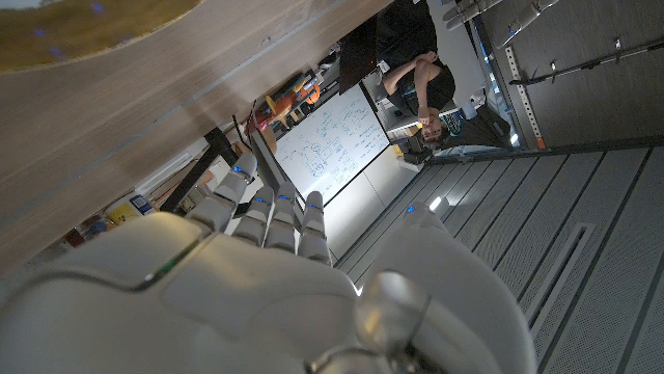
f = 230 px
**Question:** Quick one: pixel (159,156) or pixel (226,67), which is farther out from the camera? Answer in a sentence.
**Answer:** Between pixel (226,67) and pixel (159,156), the one lying at greater depth is pixel (159,156).

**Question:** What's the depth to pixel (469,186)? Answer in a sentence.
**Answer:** Pixel (469,186) appears at a camera distance of 236.8 cm.

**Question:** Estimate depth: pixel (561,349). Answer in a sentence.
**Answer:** Pixel (561,349) has a depth from the camera of 108.2 cm.

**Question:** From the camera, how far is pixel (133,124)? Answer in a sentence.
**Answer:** The camera is separated from pixel (133,124) by 27.9 cm.

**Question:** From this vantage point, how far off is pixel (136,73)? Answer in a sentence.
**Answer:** From the viewpoint of this photo, pixel (136,73) is 20.5 cm away.

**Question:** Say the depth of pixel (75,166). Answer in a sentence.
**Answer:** From the lens, pixel (75,166) is about 27.2 cm away.

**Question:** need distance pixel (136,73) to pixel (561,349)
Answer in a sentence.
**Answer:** A string stretched from pixel (136,73) to pixel (561,349) would measure 173.1 cm.

